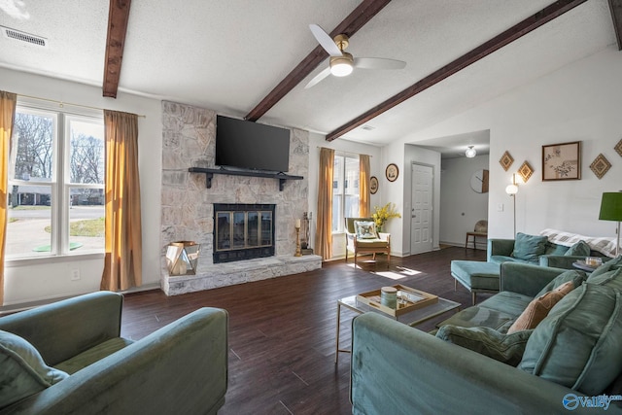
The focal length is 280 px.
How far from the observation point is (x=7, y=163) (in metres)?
2.90

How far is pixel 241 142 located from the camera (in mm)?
4352

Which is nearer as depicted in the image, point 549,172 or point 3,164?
point 3,164

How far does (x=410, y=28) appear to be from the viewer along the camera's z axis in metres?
3.08

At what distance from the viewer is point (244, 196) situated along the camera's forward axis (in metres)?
4.58

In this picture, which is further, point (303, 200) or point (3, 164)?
point (303, 200)

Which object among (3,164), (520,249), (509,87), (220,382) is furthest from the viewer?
(509,87)

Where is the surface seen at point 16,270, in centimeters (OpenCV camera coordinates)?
(-319, 68, 304)

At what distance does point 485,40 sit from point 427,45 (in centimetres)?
73

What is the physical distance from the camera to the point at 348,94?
4.23 meters

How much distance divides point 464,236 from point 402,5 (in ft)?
21.0

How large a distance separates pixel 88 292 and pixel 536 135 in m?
6.65

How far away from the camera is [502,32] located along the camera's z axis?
3.29 meters

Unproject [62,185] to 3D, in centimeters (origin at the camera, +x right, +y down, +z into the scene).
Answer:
(-290, -26, 329)

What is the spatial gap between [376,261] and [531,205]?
9.00 feet

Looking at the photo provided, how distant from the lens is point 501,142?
4.75 meters

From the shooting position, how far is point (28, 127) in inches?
123

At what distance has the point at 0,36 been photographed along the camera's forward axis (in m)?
2.54

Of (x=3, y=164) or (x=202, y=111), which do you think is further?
(x=202, y=111)

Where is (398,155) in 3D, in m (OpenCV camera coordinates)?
(1.96, -1.17, 6.28)

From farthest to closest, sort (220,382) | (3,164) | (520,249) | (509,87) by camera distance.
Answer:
(509,87) > (520,249) > (3,164) > (220,382)

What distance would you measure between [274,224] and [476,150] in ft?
16.6

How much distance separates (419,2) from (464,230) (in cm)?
629
